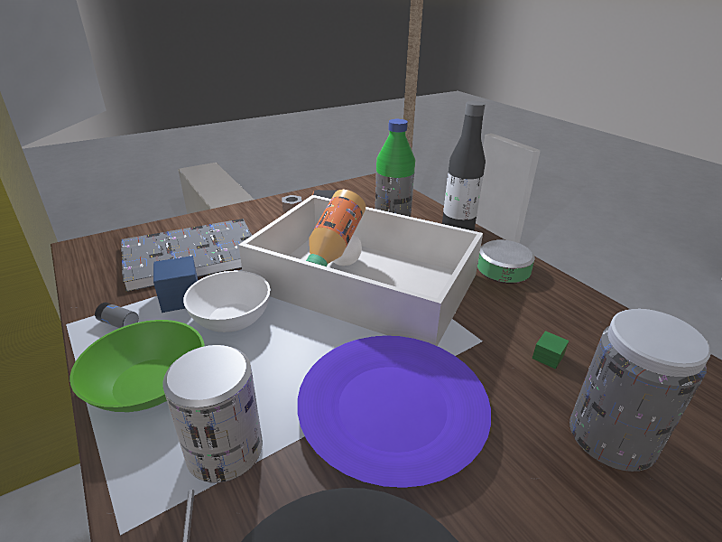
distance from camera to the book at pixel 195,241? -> Roughly 30.9 in from the viewpoint.
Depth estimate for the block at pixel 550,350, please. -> Its depth is about 22.1 in.
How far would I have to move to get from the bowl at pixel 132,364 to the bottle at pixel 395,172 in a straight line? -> I get 18.6 in.
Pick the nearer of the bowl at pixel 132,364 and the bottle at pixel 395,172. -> The bowl, I think.
